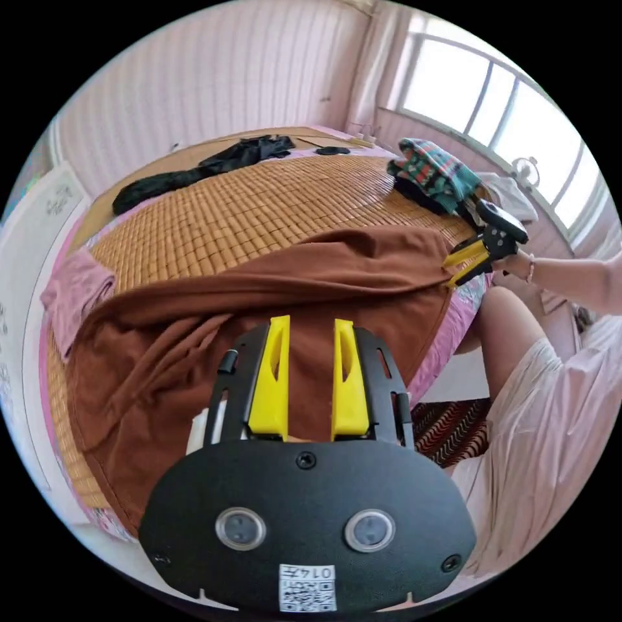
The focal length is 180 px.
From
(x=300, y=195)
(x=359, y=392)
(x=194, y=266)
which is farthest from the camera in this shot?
(x=300, y=195)

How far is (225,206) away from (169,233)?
0.17 m

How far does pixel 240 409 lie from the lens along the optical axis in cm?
6.5

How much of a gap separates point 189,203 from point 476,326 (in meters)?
0.98

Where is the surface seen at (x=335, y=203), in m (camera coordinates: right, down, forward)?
(0.068, -0.340, 0.482)

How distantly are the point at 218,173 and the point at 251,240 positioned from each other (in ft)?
1.65

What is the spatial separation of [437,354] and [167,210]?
2.766ft

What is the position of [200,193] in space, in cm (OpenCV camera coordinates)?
(-38.8, -42.9, 47.1)

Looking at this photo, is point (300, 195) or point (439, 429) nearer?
point (439, 429)

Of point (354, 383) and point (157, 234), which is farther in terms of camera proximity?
point (157, 234)

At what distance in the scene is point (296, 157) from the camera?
664 mm

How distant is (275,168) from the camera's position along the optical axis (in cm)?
57.3

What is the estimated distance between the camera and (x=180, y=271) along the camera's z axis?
1.044 feet

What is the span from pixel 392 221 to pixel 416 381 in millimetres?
446

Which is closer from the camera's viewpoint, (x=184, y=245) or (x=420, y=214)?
(x=184, y=245)

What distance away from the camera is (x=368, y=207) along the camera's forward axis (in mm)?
497

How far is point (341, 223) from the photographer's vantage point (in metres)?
0.44

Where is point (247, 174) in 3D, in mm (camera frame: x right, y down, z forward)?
(-249, -543, 540)

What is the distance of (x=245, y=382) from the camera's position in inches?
2.97

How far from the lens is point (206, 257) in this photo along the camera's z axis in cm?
33.8

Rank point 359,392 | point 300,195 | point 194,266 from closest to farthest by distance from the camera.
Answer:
point 359,392, point 194,266, point 300,195

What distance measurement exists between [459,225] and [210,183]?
39.43 inches

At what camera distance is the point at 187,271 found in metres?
0.32
